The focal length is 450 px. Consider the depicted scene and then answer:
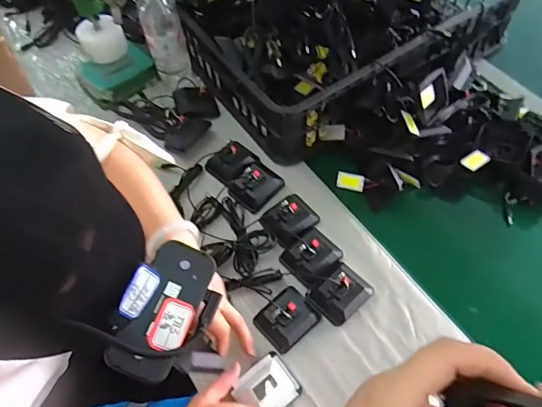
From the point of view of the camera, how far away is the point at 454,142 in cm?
77.0

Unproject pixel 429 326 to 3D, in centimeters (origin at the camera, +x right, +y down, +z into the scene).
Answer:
(22.3, 17.2, 62.7)

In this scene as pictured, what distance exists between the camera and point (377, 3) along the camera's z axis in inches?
28.47

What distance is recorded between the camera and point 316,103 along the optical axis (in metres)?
0.701

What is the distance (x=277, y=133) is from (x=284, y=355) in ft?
1.149

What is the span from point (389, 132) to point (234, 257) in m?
0.346

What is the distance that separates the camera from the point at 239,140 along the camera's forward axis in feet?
2.710

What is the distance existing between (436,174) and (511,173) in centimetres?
11.7

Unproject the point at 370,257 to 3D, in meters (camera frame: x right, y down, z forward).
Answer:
(0.154, 0.083, 0.690)

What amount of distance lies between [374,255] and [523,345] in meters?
0.327

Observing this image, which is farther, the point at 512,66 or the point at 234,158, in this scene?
the point at 512,66

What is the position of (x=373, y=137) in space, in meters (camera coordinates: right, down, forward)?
(0.180, -0.115, 0.784)

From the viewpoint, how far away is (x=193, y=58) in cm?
91.2

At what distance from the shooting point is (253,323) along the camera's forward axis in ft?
2.108

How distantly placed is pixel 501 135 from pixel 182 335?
651mm

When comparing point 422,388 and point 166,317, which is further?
point 166,317

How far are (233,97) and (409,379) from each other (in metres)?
0.701

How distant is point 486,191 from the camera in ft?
2.499

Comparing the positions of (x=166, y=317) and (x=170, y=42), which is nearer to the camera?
(x=166, y=317)

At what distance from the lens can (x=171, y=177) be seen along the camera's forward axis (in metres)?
0.793

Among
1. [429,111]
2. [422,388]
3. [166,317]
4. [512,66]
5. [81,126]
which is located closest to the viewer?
[422,388]

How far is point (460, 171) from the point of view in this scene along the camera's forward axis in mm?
759

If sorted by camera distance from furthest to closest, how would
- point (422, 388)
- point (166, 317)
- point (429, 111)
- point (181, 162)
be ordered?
point (181, 162), point (429, 111), point (166, 317), point (422, 388)
